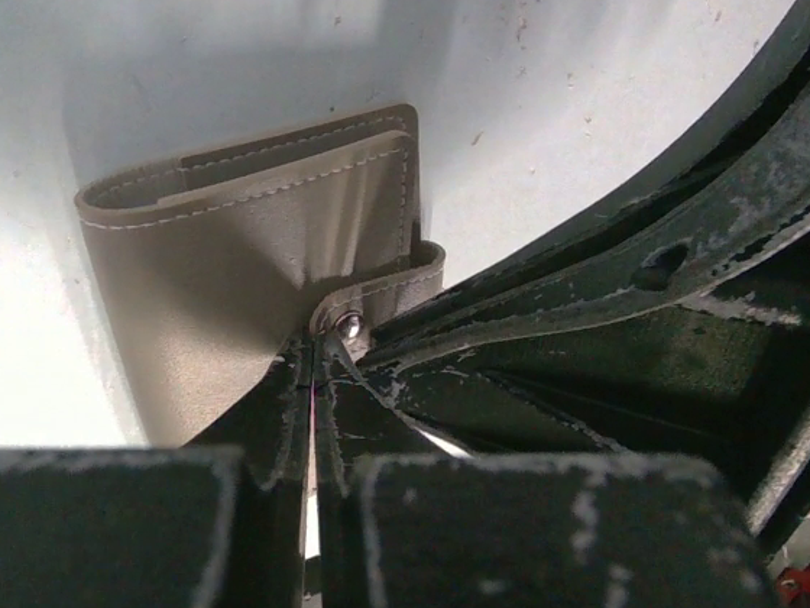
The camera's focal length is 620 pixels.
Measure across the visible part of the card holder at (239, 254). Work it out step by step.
Real size ≈ 7.4 cm
Edges: (109, 317), (420, 237)
Apparent size = √((420 - 109)² + (317 - 237)²) = 321 px
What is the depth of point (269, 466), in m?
0.073
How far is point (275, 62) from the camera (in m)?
0.131
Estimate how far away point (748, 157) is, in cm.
8.6
